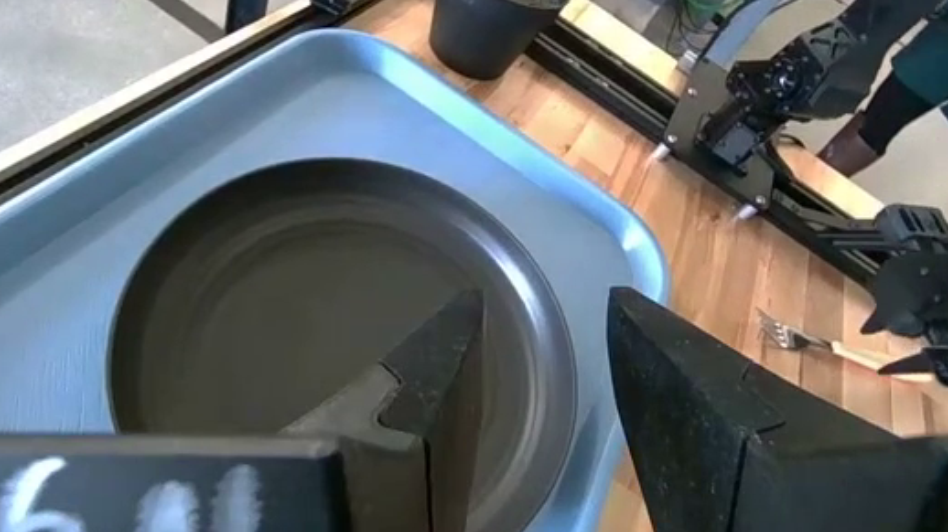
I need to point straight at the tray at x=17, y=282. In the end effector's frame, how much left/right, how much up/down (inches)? Left: 10.3 in, then down: 3.2 in.
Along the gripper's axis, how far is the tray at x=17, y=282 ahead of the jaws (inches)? 6.9 in.
